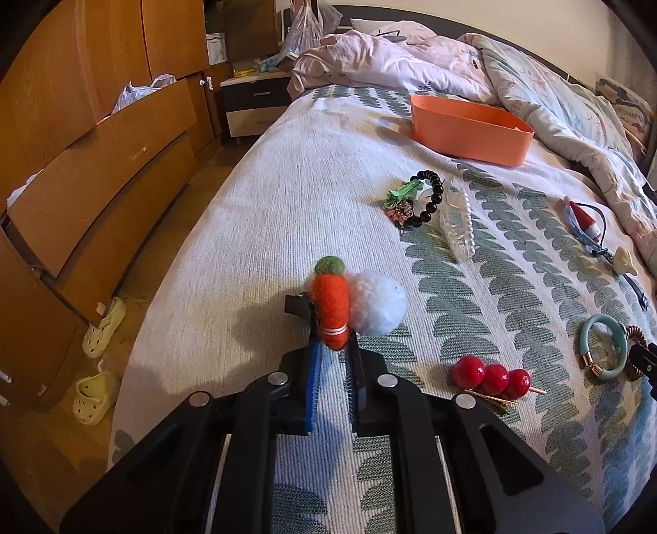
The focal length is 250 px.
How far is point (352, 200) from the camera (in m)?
0.23
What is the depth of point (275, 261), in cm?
18.1
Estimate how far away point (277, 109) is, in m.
1.16
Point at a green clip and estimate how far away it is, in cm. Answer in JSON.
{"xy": [409, 189], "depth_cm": 22.5}
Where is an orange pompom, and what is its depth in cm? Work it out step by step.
Location: (329, 291)
Opposite edges: (328, 273), (334, 350)
Apparent size = √((334 − 328)² + (350 − 273)²) = 77 px
Physical size ≈ 3.0 cm
Distance = focal length × physical size / apparent size = 250 × 3.0 / 77 = 9.7 cm
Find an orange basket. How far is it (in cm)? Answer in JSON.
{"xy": [468, 130], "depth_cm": 27.2}
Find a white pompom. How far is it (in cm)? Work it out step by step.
Location: (377, 299)
Opposite edges: (376, 271), (379, 335)
Apparent size = √((379 − 376)² + (335 − 271)²) = 64 px
Physical size ≈ 2.8 cm
Distance = focal length × physical size / apparent size = 250 × 2.8 / 64 = 10.9 cm
